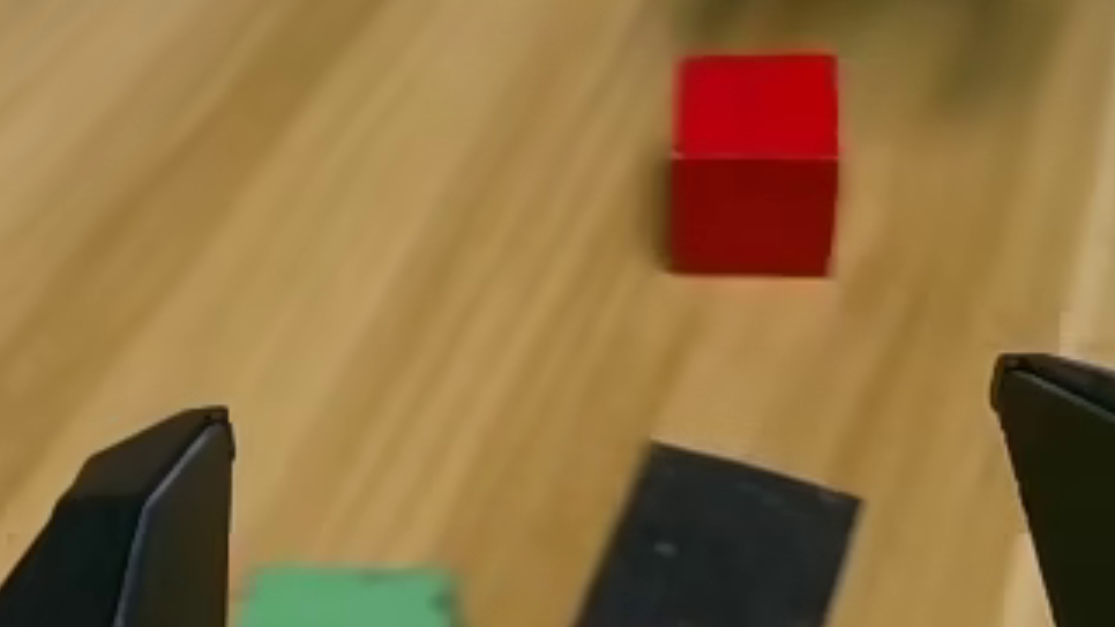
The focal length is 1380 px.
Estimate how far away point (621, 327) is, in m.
0.34
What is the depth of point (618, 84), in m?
0.40
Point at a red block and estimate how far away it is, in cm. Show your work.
Position in the image: (753, 116)
Edge pixels: (753, 57), (753, 275)
Span in the image = 275 - 57 = 218 px
True span ≈ 5.4 cm
Distance = focal length · true span / span in the image = 1380 · 5.4 / 218 = 34.2 cm
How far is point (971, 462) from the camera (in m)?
0.30
